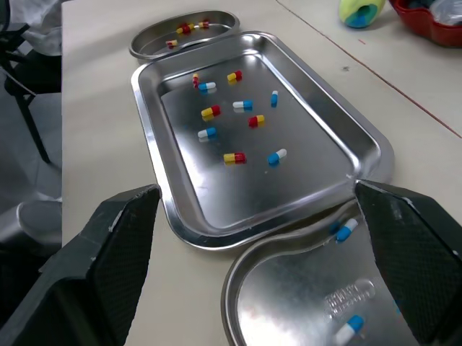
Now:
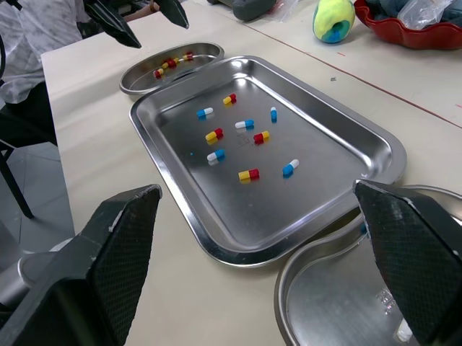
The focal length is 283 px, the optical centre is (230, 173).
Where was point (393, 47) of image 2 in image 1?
[420, 40]
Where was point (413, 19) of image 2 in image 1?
[445, 12]
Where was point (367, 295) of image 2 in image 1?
[318, 297]
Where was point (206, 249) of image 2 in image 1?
[172, 226]
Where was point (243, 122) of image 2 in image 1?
[242, 103]
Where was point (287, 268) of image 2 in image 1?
[242, 258]
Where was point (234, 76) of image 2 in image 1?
[245, 51]
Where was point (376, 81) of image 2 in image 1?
[390, 77]
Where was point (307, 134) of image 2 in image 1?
[303, 124]
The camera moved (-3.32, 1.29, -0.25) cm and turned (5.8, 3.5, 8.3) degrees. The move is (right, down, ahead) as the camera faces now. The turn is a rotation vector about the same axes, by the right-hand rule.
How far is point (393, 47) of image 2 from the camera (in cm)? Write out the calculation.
Same point in image 1: (420, 40)
Lens distortion: small
Without the rotation = (420, 40) rotated by (-5.8, -3.5, -8.3) degrees = (371, 55)
Disparity in x = 371 - 393 = -22 px
Pixels from centre = 371 - 230 = 141 px
Depth = (focal length * move right - pixels from centre * move ahead) / disparity = (283 * (-3.32) - 141 * (-0.25)) / (-22) = (-939.56 - (-35.25)) / (-22) = -904.31 / (-22) = 41.1 cm
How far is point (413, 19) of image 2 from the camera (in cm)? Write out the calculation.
Same point in image 1: (445, 12)
Lens distortion: small
Without the rotation = (445, 12) rotated by (-5.8, -3.5, -8.3) degrees = (388, 28)
Disparity in x = 388 - 413 = -25 px
Pixels from centre = 388 - 230 = 158 px
Depth = (focal length * move right - pixels from centre * move ahead) / disparity = (283 * (-3.32) - 158 * (-0.25)) / (-25) = (-939.56 - (-39.5)) / (-25) = -900.06 / (-25) = 36.0 cm
